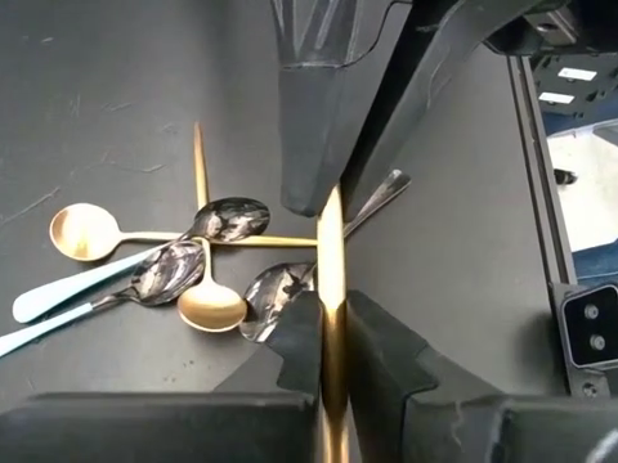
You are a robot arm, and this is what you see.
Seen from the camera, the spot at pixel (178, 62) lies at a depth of 356 mm.
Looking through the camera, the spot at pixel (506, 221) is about 313 mm away.
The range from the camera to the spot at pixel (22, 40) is 349 mm.
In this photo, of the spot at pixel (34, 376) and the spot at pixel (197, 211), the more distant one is the spot at pixel (197, 211).
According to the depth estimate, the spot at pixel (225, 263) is 271 mm from the camera.
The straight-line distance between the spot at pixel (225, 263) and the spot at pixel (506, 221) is 206 mm.
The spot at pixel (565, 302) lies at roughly 270 mm from the camera.
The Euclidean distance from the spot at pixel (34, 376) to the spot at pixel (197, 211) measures 139 mm.
